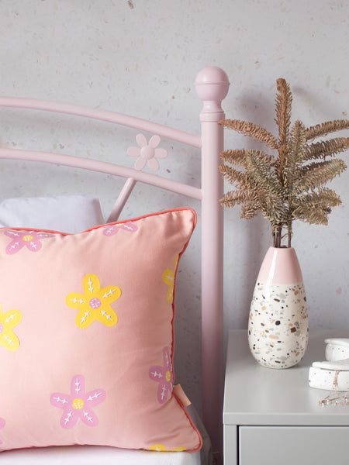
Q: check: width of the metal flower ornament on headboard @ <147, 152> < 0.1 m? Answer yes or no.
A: Yes
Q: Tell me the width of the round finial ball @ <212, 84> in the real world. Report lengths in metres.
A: 0.07 m
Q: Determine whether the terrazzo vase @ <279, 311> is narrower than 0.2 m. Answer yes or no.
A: Yes
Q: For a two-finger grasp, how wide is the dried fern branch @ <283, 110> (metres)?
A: 0.03 m
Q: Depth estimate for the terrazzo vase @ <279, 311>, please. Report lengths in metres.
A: 1.41 m
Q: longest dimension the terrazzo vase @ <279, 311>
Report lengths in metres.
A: 0.23 m
